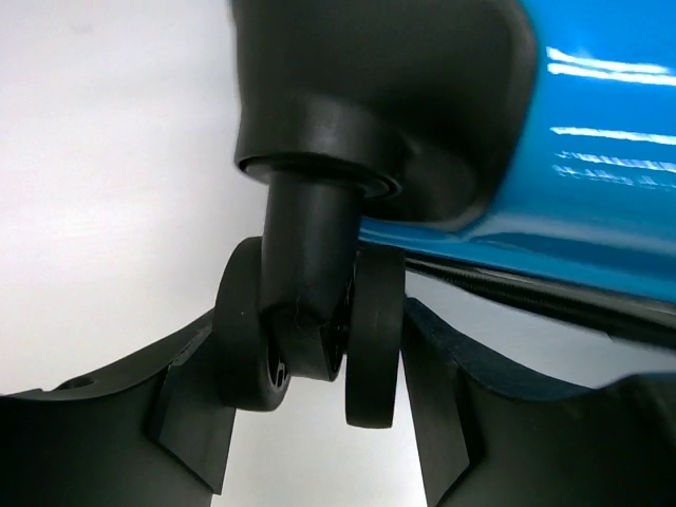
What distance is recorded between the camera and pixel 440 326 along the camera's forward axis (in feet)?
0.361

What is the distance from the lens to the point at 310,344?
0.336 ft

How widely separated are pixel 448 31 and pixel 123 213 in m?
0.301

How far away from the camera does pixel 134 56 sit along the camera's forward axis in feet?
1.070

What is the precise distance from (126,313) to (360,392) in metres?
0.257

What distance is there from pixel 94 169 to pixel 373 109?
0.311 meters

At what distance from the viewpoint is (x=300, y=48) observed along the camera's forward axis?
0.083 metres

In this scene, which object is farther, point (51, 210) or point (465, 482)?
point (51, 210)

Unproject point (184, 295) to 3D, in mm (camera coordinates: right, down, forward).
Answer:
(-116, 26, 305)

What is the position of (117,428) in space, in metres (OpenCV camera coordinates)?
(-0.033, 0.025, 0.061)

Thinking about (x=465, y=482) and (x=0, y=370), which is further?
(x=0, y=370)

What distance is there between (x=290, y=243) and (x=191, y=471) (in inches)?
2.13

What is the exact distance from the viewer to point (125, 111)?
323 millimetres

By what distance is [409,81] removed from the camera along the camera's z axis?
8.3 cm

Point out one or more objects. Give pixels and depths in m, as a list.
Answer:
- black twin caster [375,338]: 0.109 m

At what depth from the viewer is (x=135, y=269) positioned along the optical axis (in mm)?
310

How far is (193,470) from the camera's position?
0.293ft

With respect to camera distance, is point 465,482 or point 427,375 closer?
point 465,482
